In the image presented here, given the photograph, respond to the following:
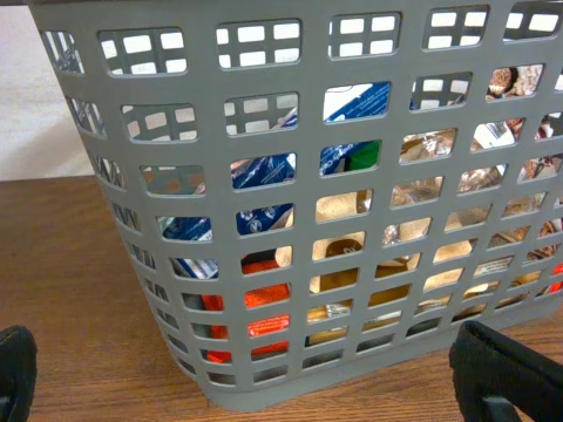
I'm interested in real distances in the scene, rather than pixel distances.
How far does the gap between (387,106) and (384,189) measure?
3.8 cm

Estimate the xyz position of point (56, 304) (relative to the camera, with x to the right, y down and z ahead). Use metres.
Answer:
(-0.211, 0.088, 0.345)

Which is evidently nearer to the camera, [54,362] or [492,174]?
[492,174]

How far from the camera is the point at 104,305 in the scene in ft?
1.13

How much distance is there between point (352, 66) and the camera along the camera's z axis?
131 mm

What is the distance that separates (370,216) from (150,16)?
11.8cm

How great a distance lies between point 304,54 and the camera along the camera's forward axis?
4.87 inches

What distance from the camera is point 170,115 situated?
0.37 meters

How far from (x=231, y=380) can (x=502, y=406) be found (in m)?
0.18

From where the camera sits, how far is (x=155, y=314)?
0.702 feet

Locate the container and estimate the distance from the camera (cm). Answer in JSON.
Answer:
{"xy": [313, 140], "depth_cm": 14.3}

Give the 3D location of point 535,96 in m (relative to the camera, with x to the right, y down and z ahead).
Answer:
(0.109, -0.049, 0.167)

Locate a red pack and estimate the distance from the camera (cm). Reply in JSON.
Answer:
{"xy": [269, 297], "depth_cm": 19.4}

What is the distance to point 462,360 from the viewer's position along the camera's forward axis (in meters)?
0.09

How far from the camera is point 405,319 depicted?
0.791 ft

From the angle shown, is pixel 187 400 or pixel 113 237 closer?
pixel 187 400

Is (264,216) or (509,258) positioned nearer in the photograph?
(264,216)

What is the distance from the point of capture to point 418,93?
0.43m

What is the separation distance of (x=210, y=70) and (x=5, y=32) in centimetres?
54.5
